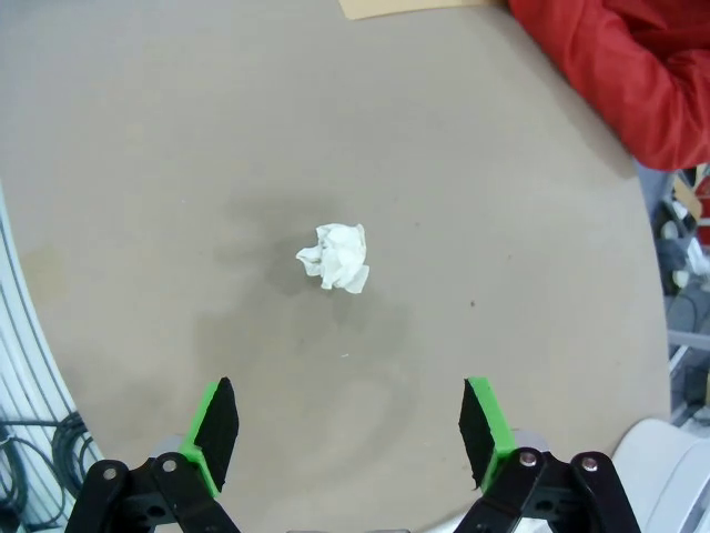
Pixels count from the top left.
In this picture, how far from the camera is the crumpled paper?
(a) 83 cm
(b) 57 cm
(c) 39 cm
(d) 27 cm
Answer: (d)
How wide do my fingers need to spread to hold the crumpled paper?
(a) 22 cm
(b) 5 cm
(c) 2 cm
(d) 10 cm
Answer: (b)
